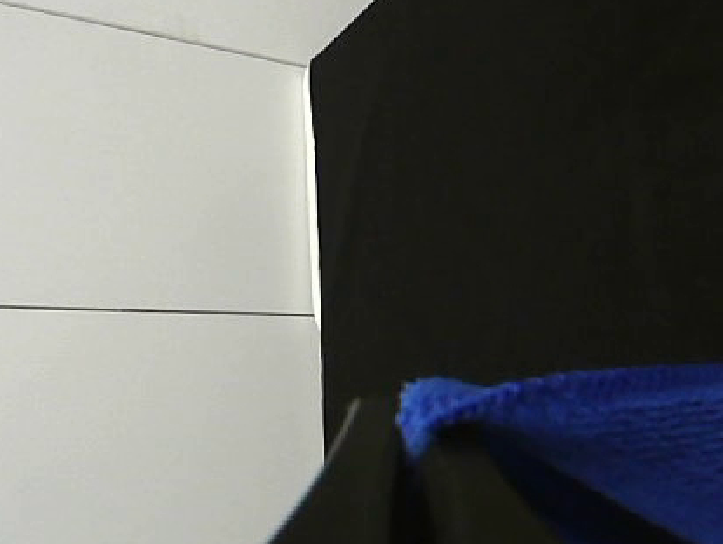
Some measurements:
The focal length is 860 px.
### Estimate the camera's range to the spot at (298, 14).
Depth: 4.4 ft.

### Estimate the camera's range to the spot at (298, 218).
Depth: 4.0 ft.

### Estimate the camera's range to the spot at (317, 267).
Depth: 3.9 ft.

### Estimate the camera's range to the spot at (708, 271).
Depth: 2.2 ft.

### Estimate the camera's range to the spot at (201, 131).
Depth: 3.9 ft.

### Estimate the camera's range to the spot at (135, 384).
Depth: 3.5 ft.

